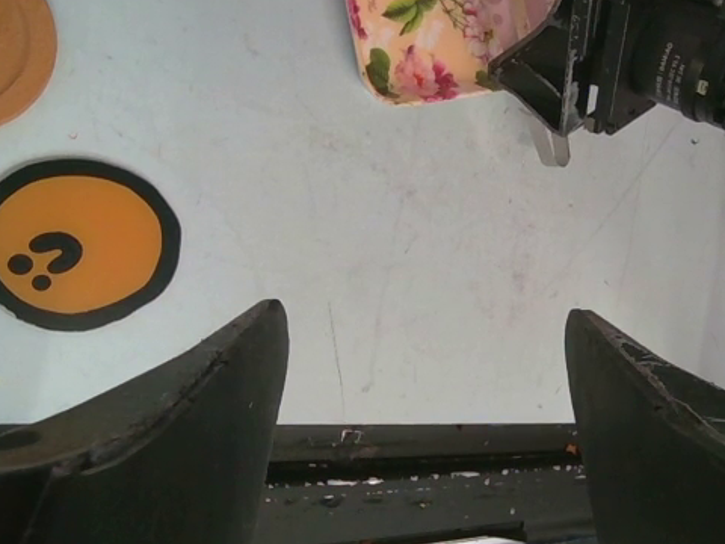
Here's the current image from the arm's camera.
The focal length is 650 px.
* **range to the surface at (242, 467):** 4.7 inches
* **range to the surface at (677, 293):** 21.7 inches
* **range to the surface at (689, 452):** 3.0 inches
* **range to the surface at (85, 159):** 12.6 inches
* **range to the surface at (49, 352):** 12.8 inches
